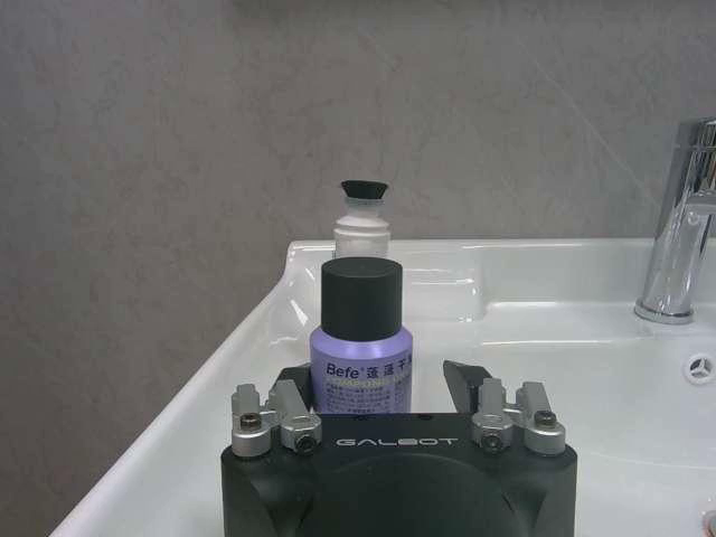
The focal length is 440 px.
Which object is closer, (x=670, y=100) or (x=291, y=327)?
(x=291, y=327)

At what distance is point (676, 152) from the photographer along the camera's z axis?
39.4 centimetres

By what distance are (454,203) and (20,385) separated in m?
0.642

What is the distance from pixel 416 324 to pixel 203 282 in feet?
0.915

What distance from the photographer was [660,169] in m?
0.468

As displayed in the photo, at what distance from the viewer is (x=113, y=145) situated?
1.665ft

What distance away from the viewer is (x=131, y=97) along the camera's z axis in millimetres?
492

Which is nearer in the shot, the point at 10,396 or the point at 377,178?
the point at 377,178

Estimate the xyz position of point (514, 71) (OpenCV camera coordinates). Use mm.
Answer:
(160, -213, 453)

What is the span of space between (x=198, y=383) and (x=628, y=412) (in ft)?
1.229

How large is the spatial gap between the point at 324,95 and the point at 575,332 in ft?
1.169

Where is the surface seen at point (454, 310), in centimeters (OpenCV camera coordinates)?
(9.6, 3.7, 45.0)

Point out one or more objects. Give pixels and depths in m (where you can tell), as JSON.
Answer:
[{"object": "black cap", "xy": [361, 300]}, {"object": "chrome tap", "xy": [682, 224], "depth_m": 0.401}, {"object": "white bottle", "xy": [363, 231], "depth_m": 0.295}]

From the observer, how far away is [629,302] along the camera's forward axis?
470 mm

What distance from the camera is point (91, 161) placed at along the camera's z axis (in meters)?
0.515

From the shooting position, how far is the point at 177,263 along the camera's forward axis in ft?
1.773

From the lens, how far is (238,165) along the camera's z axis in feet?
1.646
